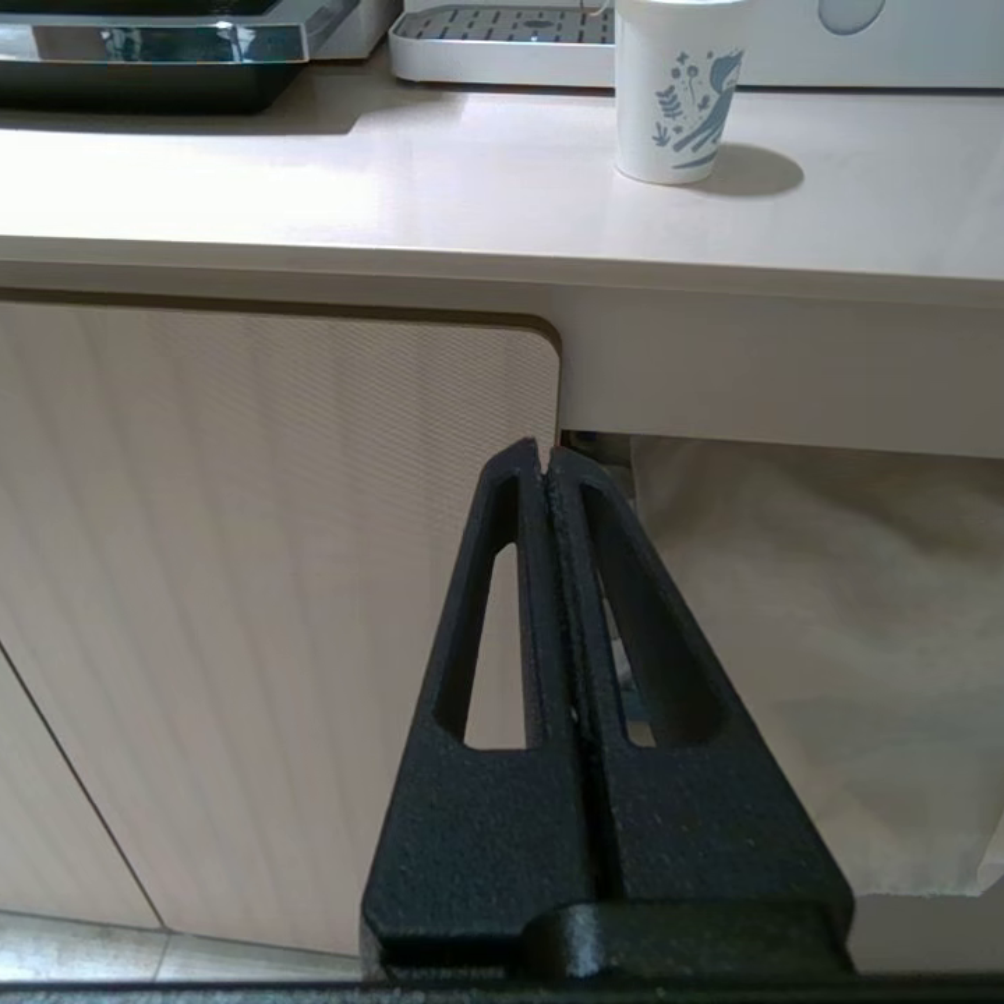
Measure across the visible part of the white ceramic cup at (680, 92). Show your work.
Physical span ≈ 5.9 cm
Edge pixels: (615, 92), (735, 92)
Apparent span = 735 − 615 = 120 px
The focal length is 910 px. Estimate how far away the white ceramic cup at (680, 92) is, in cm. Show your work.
Distance = focal length × physical span ÷ apparent span = 910 × 5.9 ÷ 120 = 44.7 cm
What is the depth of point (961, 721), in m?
0.737
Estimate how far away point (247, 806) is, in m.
0.810
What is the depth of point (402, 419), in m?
0.491
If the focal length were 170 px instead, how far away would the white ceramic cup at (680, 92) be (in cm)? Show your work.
Distance = focal length × physical span ÷ apparent span = 170 × 5.9 ÷ 120 = 8.4 cm
